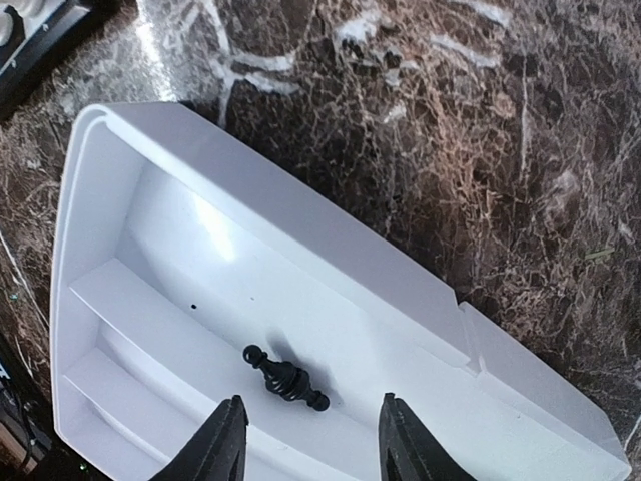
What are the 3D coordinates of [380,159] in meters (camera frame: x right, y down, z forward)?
(0.023, -0.027, 0.110)

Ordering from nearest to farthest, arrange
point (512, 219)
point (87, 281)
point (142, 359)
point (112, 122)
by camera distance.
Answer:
point (112, 122) < point (512, 219) < point (87, 281) < point (142, 359)

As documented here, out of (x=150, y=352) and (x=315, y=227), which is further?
(x=150, y=352)

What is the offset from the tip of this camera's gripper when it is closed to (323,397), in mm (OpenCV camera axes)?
(5, 18, 51)

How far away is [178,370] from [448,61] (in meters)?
0.15

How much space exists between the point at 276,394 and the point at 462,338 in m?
0.09

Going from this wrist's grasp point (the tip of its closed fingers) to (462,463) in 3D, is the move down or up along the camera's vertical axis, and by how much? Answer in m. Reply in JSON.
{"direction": "down", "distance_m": 0.072}

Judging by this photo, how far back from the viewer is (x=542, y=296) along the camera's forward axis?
0.11 metres

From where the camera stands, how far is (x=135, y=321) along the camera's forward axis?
0.13 m

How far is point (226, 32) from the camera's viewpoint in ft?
0.34

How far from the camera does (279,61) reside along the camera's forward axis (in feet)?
0.34

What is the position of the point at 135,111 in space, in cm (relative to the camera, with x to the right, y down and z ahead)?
(-5.2, -3.8, 8.8)

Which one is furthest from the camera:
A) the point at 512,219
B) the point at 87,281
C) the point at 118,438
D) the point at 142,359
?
the point at 118,438

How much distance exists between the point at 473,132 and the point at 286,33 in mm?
70

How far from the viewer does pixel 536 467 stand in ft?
0.47

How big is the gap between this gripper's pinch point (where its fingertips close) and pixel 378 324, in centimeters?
4.8

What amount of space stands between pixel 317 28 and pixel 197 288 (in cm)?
11.3

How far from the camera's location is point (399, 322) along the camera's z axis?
0.274ft

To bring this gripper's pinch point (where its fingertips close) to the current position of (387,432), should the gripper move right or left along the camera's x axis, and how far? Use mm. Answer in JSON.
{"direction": "right", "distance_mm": 22}

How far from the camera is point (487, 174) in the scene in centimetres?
10.3

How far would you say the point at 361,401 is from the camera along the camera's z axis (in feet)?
0.48

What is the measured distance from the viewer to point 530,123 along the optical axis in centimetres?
9.3

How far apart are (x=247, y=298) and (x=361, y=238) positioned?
0.187 ft

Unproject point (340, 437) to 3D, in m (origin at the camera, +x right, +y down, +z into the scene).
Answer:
(0.013, 0.092, 0.143)

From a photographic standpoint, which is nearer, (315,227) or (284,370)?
(315,227)

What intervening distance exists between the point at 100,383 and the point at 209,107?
0.17 m

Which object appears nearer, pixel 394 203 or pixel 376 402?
pixel 394 203
